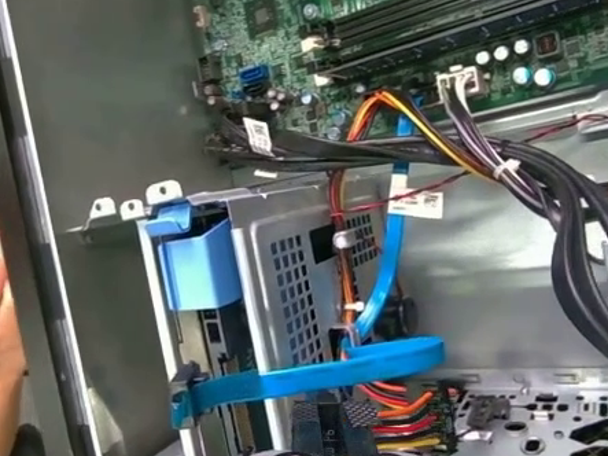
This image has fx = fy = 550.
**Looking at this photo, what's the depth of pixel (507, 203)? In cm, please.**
Close to 29.1 centimetres.

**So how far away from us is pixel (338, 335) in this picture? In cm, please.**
The camera is 25.1 centimetres from pixel (338, 335).

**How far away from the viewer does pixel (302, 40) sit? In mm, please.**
The depth is 299 millimetres.

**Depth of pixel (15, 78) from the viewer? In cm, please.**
Looks like 21.5 centimetres.

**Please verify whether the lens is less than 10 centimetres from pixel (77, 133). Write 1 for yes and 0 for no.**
0

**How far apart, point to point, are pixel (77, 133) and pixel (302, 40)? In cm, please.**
approx 13.1 centimetres

